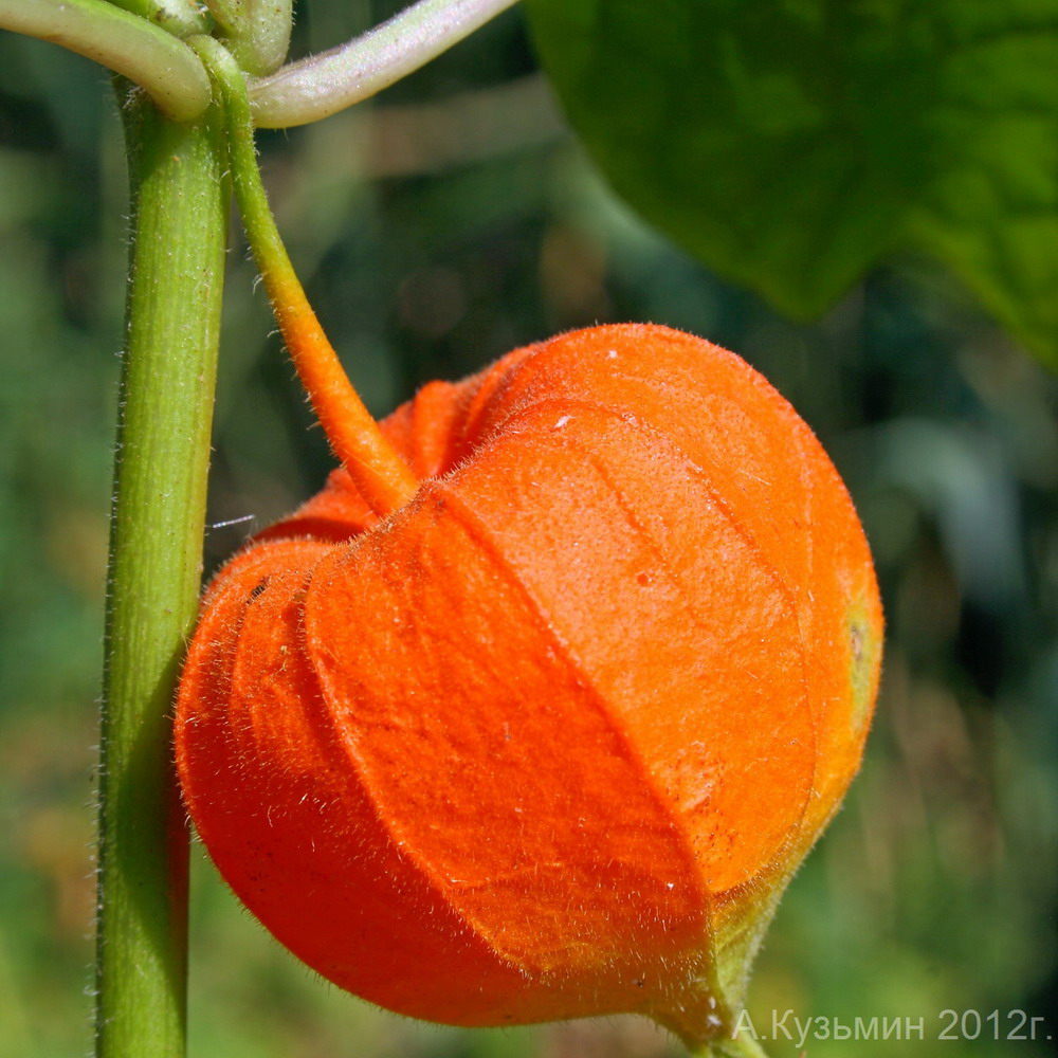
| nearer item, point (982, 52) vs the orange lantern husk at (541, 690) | orange lantern husk at (541, 690) |
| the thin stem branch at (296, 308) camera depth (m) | 0.125 |
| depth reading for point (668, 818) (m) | 0.116 |
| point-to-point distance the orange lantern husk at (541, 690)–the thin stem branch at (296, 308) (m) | 0.030 |
